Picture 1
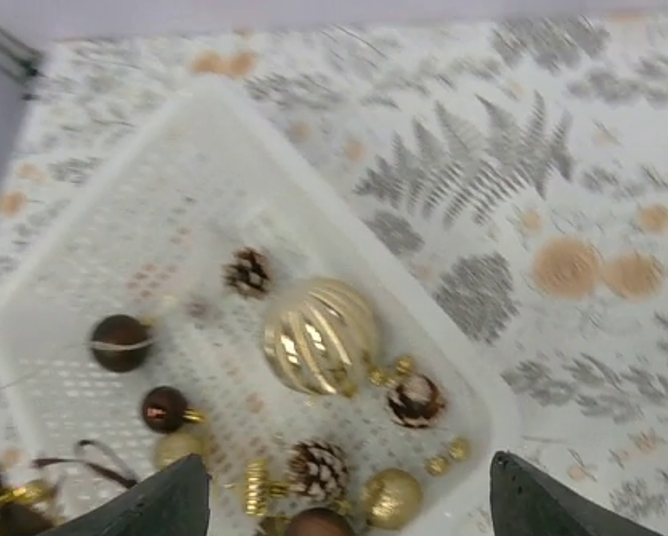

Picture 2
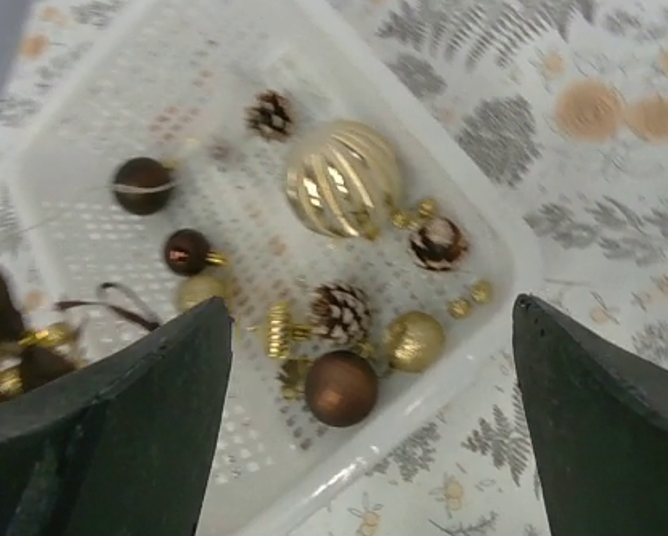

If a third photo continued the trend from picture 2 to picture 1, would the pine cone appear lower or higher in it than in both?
Lower.
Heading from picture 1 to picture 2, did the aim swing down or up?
Down.
